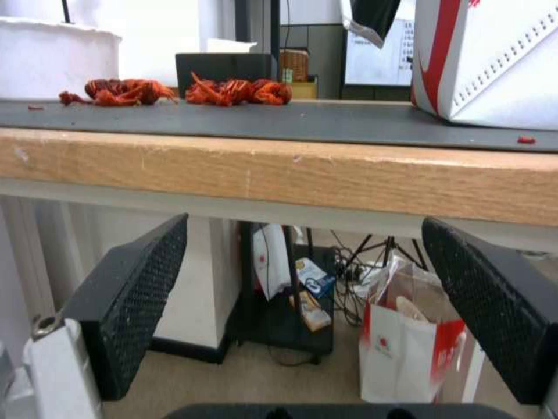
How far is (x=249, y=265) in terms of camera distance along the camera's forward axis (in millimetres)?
1111

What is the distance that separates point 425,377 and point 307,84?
184.0 cm

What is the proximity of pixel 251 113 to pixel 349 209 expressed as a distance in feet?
0.656

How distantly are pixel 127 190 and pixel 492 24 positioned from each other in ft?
0.939

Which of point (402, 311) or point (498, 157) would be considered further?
point (402, 311)

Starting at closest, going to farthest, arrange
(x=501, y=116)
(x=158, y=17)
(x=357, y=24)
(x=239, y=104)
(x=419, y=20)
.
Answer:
(x=501, y=116), (x=419, y=20), (x=239, y=104), (x=158, y=17), (x=357, y=24)

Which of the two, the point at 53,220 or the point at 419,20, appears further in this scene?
the point at 53,220

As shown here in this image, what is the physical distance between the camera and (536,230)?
0.149 meters

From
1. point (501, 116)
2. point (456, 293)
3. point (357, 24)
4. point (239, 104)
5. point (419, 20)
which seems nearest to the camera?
point (456, 293)

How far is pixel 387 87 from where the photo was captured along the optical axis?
236.9 cm

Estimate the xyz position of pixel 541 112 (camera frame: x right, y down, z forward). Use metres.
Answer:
(0.205, -0.057, 0.220)

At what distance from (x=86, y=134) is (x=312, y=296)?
45.91 inches

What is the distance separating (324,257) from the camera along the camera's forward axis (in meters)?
1.607

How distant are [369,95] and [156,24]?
2.031 metres

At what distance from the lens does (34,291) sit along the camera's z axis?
3.168 ft

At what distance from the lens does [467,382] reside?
807mm

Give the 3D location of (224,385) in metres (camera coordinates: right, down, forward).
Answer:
(-0.203, 0.476, 1.012)

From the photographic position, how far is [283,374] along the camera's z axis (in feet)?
3.454

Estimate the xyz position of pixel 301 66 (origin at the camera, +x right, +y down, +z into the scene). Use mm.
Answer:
(180, -900, 2364)

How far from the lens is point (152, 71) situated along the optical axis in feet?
2.765

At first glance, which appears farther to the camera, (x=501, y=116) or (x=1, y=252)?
(x=1, y=252)

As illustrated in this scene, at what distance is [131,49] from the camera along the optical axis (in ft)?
2.834

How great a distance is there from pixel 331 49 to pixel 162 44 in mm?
2031
